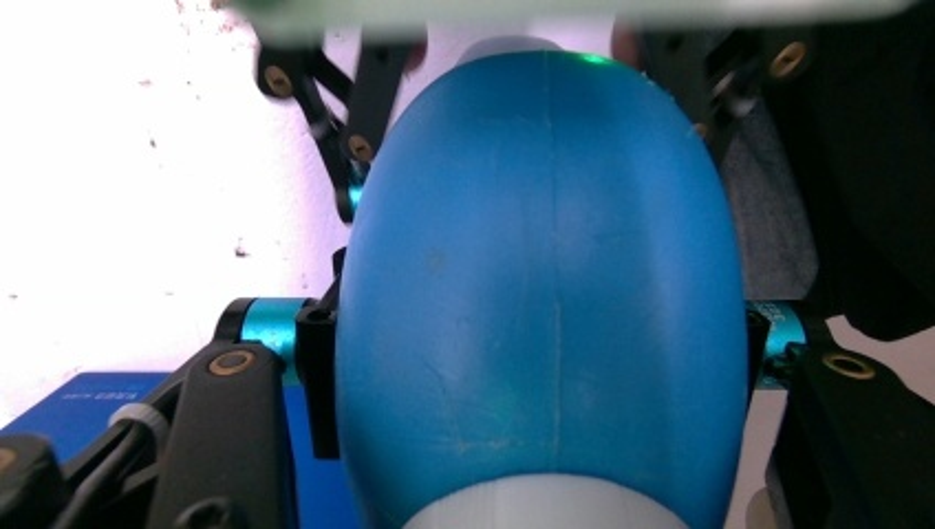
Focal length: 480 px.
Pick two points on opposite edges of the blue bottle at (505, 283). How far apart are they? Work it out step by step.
True size ≈ 5.8 cm
Edges: (342, 283), (742, 283)
Apparent size = 742 - 342 = 400 px
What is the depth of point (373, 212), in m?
0.071
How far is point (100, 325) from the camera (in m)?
0.309
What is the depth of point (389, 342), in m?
0.064
